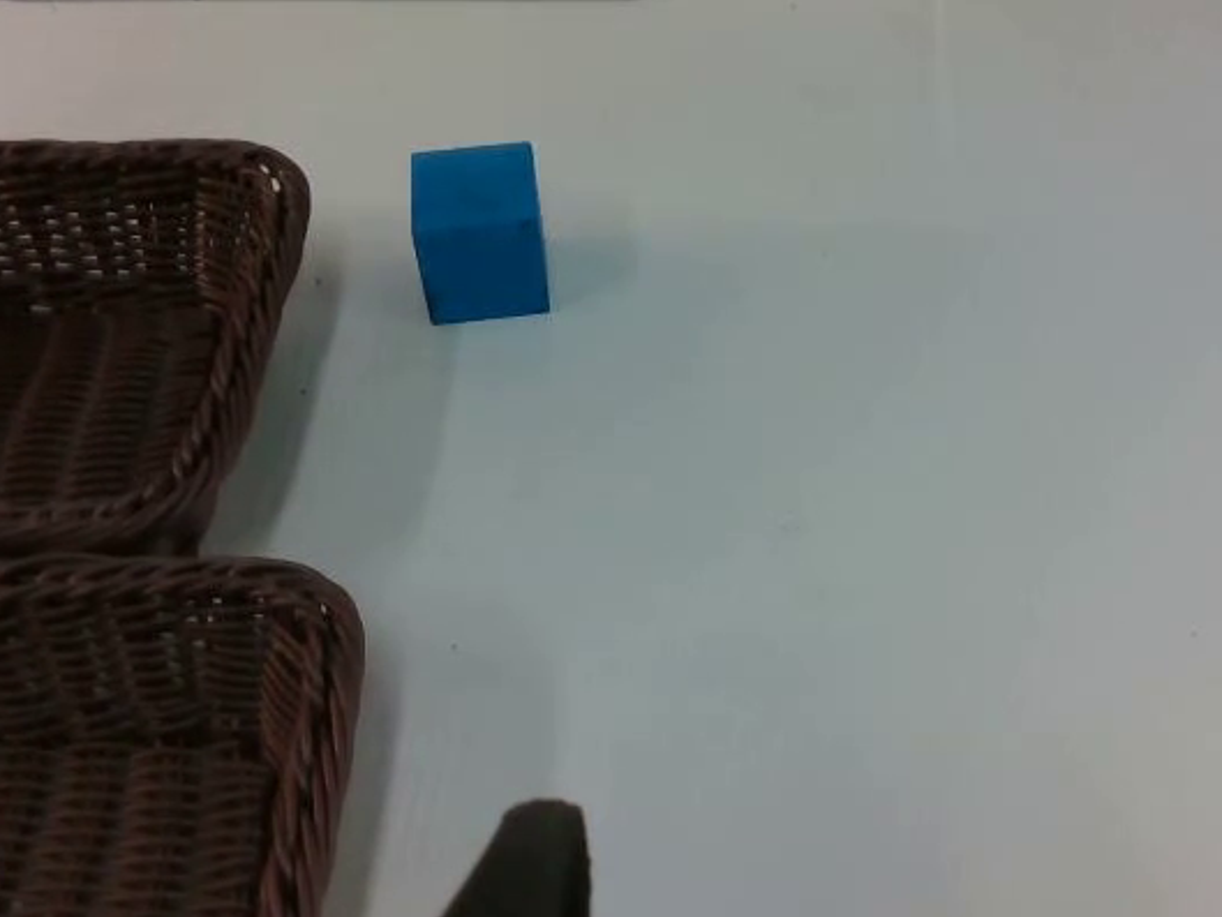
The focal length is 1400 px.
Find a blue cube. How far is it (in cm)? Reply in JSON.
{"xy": [474, 195], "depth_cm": 54.8}
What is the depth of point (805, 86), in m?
0.67
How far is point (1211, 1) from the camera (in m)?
0.70
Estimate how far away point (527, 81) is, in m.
0.69
